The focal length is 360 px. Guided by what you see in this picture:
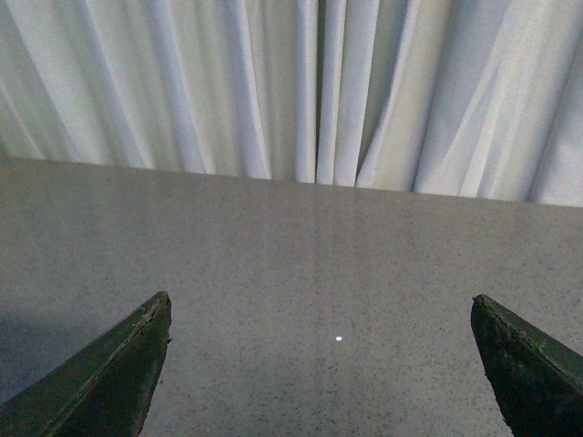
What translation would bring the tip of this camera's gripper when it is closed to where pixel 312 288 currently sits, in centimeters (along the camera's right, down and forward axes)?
(1.8, 5.7, 34.2)

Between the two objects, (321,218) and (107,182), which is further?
(107,182)

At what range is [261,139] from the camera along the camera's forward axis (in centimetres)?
66.6

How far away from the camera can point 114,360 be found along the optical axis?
0.236 feet

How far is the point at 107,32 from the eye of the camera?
611 millimetres

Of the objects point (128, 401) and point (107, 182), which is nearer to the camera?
point (128, 401)

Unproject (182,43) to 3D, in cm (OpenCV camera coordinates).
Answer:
(-18.1, -29.9, 59.9)

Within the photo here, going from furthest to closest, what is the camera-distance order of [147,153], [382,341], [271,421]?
1. [147,153]
2. [382,341]
3. [271,421]

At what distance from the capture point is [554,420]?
0.072 metres

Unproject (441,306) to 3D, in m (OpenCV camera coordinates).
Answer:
(0.171, 0.095, 0.412)

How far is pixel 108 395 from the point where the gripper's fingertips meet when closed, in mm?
54

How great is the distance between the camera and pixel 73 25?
635mm

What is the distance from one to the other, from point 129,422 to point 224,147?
0.665 metres

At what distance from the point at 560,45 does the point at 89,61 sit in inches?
29.93

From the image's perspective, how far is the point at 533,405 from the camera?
7.7 cm

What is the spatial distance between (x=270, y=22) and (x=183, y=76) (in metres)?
0.174

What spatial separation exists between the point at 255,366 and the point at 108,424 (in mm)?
295

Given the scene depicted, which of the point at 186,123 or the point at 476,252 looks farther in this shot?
the point at 186,123

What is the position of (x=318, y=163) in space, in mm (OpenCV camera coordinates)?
(48, -108, 662)

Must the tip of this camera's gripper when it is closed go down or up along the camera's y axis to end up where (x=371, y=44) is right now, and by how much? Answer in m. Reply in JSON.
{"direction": "up", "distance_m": 0.275}

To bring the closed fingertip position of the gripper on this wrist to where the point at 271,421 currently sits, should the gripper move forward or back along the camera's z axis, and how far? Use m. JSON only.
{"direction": "forward", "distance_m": 0.203}

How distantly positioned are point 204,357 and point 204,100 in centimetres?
47.7

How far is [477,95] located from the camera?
0.499m

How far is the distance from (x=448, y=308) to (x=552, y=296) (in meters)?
0.128

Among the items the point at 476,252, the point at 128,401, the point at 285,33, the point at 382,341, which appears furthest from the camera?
the point at 285,33

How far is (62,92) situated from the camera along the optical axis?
27.49 inches

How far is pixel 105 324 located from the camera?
0.401 metres
